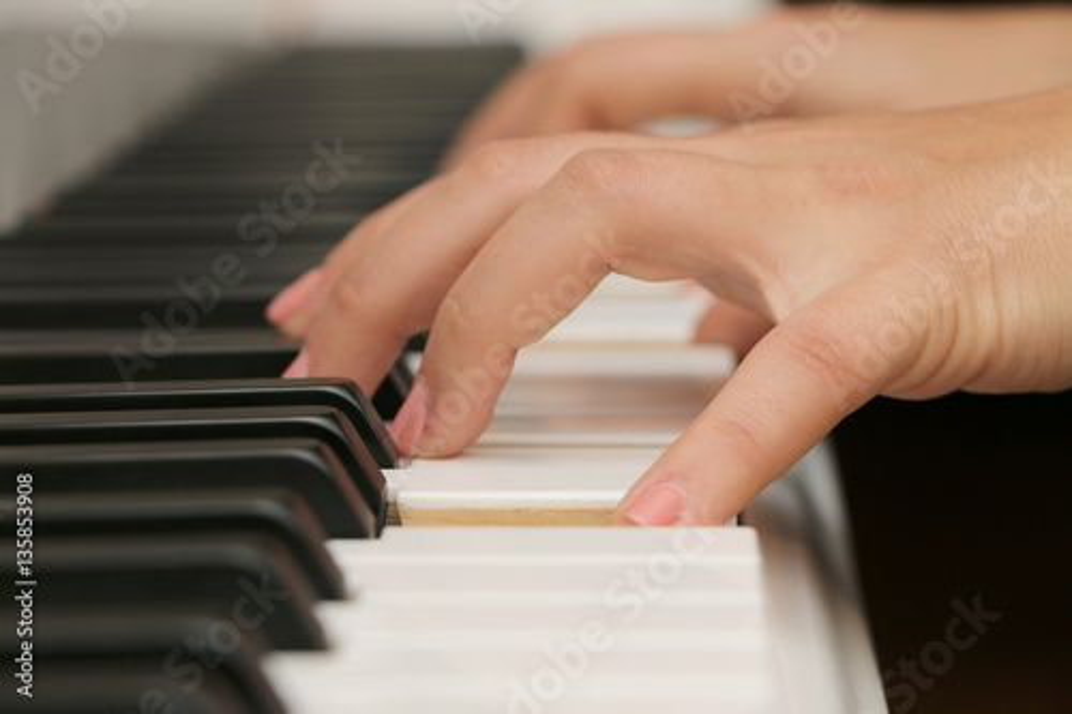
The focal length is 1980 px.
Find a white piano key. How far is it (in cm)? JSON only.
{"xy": [519, 485], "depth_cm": 27.8}
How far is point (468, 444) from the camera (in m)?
0.30
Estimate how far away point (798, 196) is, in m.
0.30
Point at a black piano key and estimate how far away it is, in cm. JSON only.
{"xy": [198, 519], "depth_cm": 24.4}
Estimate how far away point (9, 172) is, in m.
0.41
